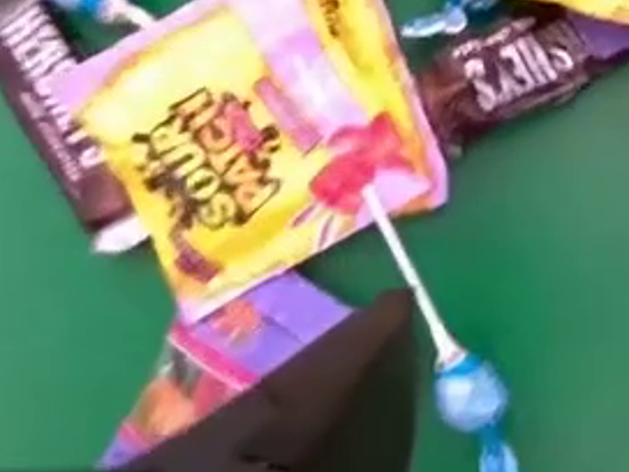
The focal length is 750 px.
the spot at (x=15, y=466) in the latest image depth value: 0.255 m
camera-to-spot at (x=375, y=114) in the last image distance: 0.214 m
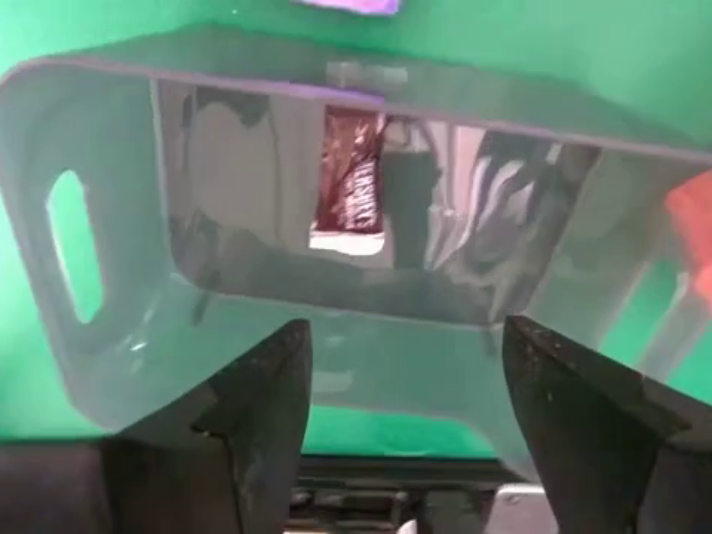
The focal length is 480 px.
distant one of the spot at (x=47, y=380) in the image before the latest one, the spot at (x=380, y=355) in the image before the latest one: the spot at (x=47, y=380) in the image before the latest one
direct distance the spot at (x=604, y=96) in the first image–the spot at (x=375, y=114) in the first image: 0.070 m
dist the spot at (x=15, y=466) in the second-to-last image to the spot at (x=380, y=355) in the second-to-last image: 0.205 m
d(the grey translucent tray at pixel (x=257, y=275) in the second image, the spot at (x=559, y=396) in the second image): 0.176 m
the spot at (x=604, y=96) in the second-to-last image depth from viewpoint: 0.215 m
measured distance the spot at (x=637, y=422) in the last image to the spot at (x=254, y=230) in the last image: 0.182 m
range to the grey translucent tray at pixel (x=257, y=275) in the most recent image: 0.236 m
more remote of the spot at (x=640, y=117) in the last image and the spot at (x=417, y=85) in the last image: the spot at (x=640, y=117) in the last image
